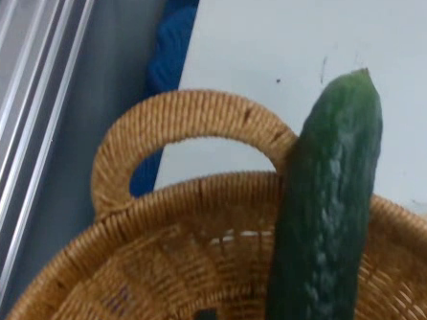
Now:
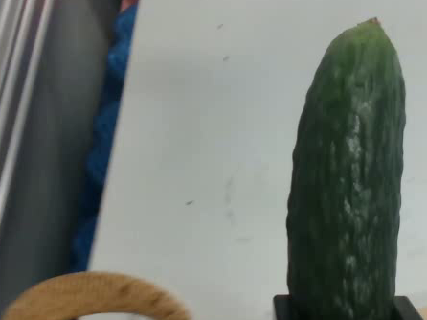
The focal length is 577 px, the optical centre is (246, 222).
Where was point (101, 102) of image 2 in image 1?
[169, 10]
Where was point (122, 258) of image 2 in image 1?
hidden
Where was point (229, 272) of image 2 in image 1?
hidden
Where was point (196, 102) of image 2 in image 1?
out of view
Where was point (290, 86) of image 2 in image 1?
out of view
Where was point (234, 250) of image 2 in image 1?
hidden
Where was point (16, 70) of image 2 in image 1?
out of view
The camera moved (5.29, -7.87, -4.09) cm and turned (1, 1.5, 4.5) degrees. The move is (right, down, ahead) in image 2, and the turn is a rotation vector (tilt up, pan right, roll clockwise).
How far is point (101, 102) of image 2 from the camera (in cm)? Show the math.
Same point in image 1: (169, 10)
Lens distortion: small
Corrected for the turn = (169, 10) rotated by (-1, -1.5, -4.5) degrees = (138, 28)
Parallax in y = 28 - 102 = -74 px
Pixels from centre = 28 - 222 = -194 px
Depth = (focal length · move down - pixels from centre · move ahead) / parallax = (577 · (-7.87) - (-194) · (-4.09)) / (-74) = (-4540.99 - 793.46) / (-74) = -5334.45 / (-74) = 72.1 cm
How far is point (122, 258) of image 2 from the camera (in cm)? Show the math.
Same point in image 1: hidden, so can't triangulate
Depth ≈ 44.4 cm
